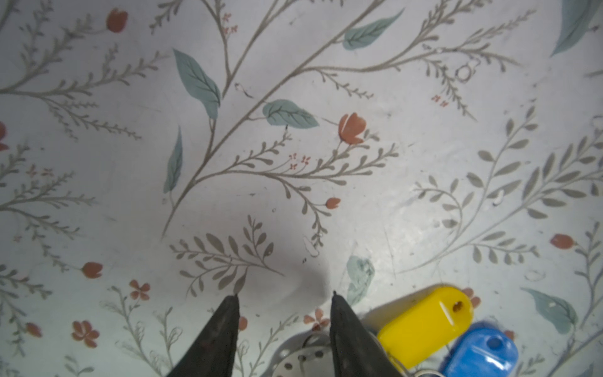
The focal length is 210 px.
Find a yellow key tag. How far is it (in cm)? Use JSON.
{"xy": [438, 319], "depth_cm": 9.8}
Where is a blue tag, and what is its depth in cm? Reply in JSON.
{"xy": [486, 355], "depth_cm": 10.0}
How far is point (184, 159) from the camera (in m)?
0.095
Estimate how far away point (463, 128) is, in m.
0.085
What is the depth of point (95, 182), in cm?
10.0
